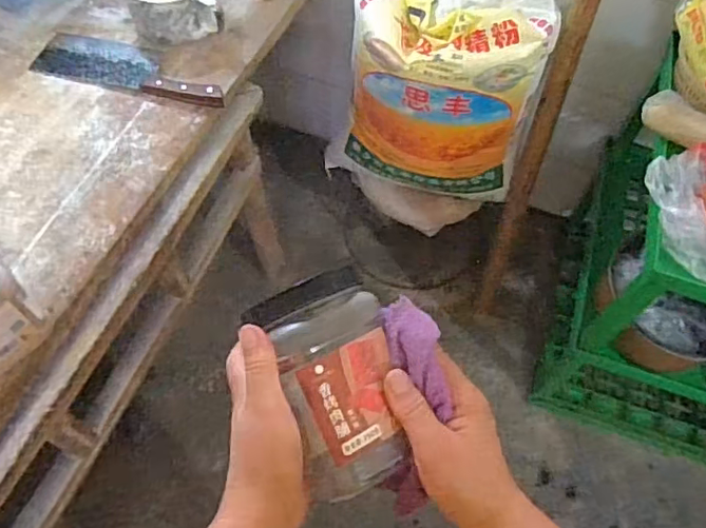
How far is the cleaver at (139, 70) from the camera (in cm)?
92.8
